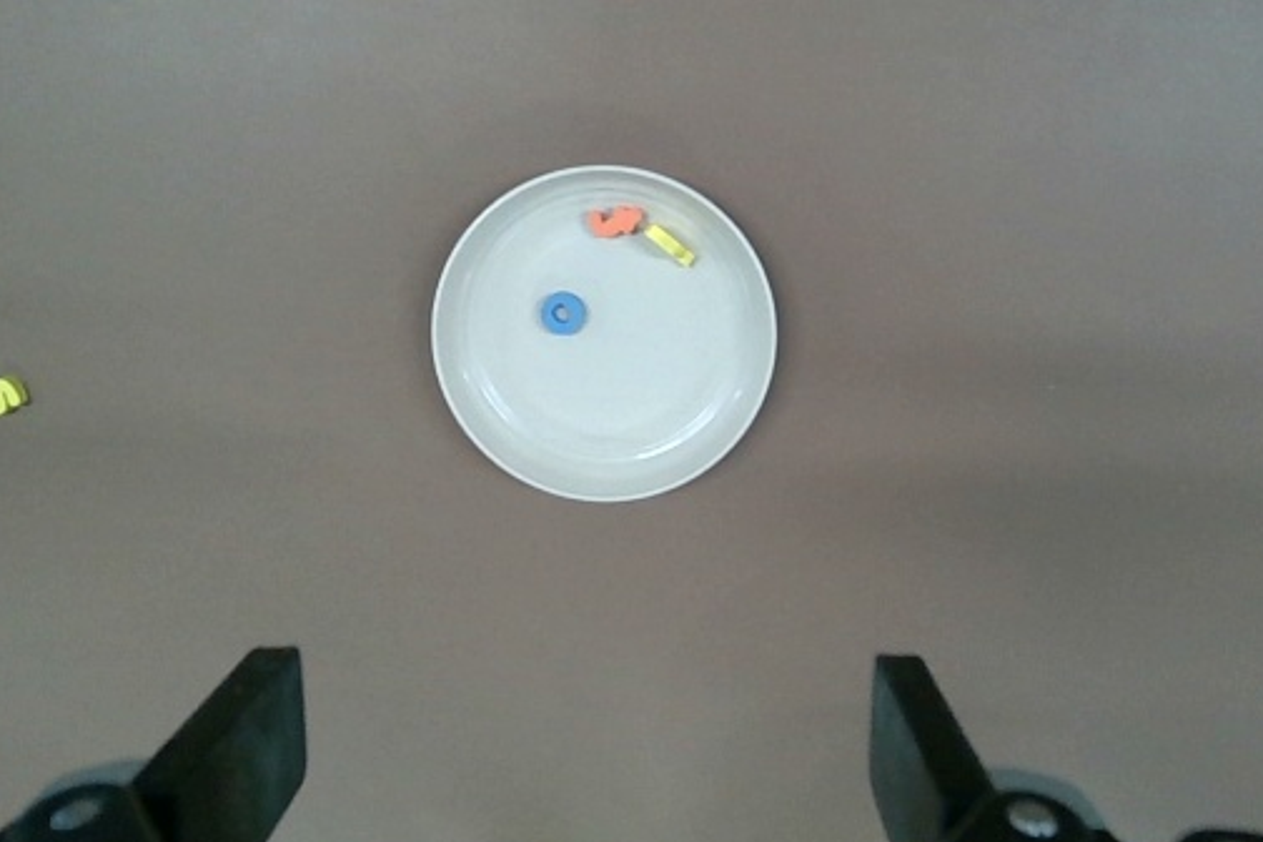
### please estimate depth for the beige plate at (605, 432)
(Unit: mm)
592 mm

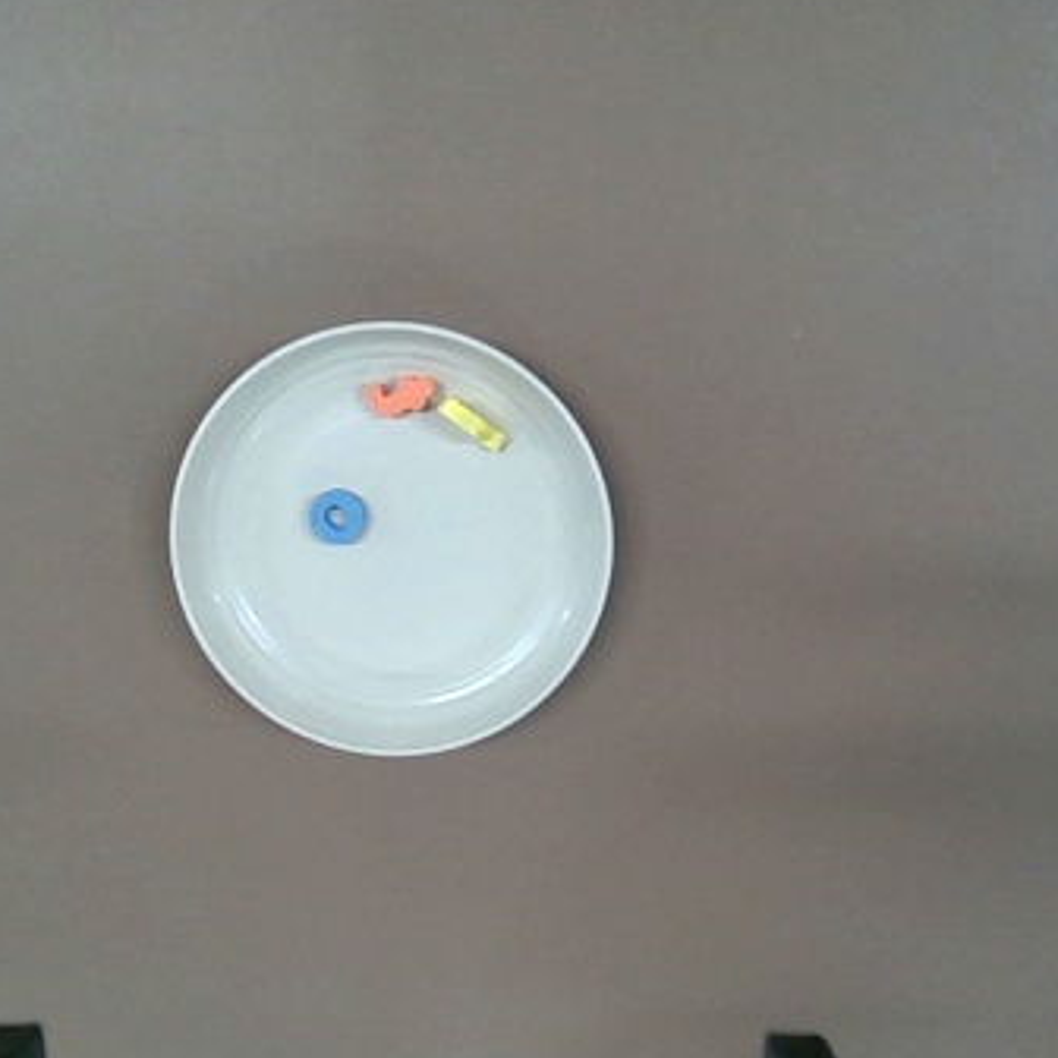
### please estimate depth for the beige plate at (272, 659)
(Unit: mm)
579 mm

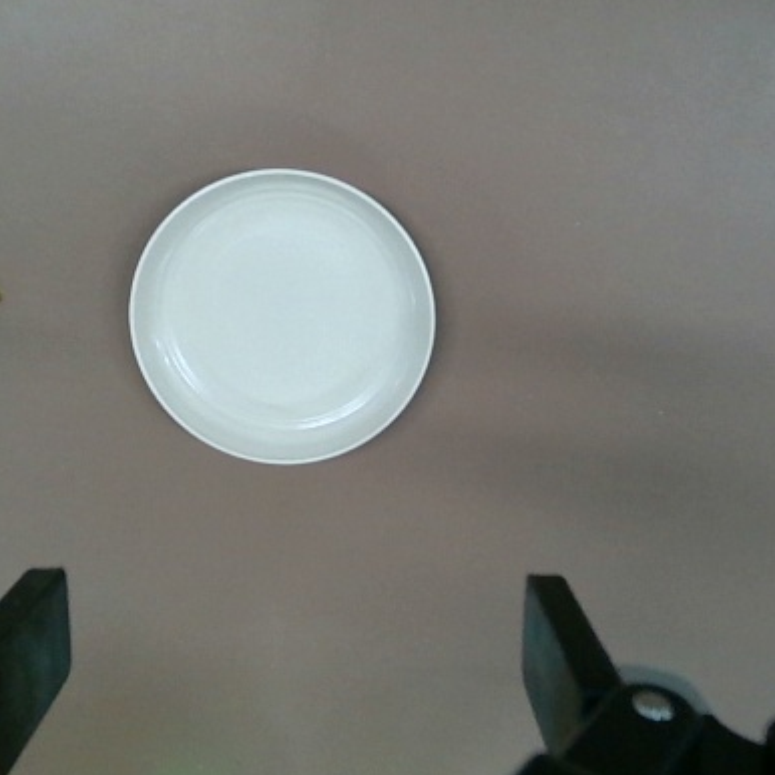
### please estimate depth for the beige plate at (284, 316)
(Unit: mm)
525 mm

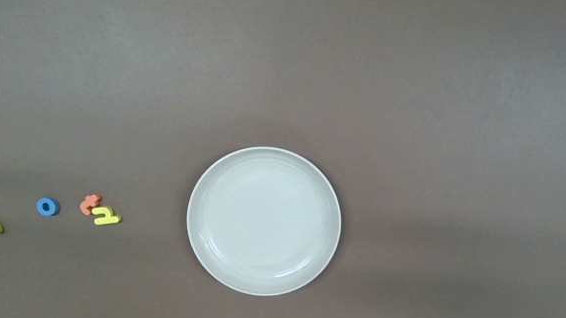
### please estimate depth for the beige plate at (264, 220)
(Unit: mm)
515 mm

